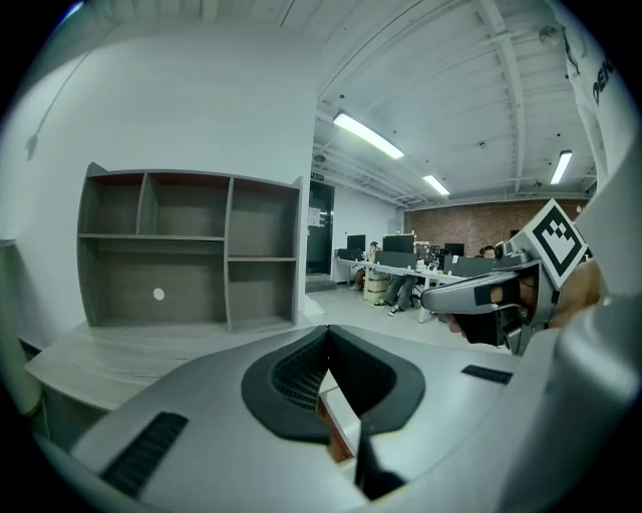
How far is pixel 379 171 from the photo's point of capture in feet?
9.86

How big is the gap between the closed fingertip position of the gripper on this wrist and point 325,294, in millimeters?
3221

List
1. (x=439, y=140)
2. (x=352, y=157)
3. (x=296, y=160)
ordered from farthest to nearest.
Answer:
1. (x=352, y=157)
2. (x=439, y=140)
3. (x=296, y=160)

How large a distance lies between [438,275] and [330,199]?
2.98m

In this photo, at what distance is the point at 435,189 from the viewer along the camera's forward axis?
136.94 inches

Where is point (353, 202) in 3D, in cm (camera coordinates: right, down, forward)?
(89.1, -143.3, 402.1)

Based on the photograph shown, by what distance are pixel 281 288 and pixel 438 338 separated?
2.02 metres

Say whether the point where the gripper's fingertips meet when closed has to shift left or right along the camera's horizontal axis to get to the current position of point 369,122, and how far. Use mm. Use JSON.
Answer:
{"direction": "right", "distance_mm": 680}

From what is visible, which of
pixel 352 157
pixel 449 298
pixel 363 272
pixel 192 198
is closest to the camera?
pixel 449 298

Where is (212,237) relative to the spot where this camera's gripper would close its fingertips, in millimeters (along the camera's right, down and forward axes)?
(-353, -106, 308)

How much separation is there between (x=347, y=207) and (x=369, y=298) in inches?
94.62

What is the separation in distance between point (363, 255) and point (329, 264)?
3.607ft

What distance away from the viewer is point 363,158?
8.727 feet

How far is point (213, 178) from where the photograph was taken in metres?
0.42

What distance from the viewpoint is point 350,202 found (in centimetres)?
397.8

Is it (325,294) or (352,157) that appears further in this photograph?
(325,294)

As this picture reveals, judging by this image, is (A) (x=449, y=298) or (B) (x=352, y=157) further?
(B) (x=352, y=157)

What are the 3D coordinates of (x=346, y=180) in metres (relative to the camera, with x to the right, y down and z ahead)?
(0.633, -1.856, 3.558)

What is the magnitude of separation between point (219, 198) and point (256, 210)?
0.16m

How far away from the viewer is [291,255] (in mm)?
625

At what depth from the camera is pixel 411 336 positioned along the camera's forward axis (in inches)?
62.48

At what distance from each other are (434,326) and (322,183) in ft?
12.31

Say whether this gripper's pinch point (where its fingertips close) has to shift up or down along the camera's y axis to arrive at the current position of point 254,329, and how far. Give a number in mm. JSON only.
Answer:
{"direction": "down", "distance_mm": 234}

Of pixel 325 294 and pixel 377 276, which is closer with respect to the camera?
pixel 377 276

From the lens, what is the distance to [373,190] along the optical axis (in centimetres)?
399.9

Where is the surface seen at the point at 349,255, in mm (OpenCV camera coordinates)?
(630, 34, 3340)

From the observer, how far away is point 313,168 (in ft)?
9.26
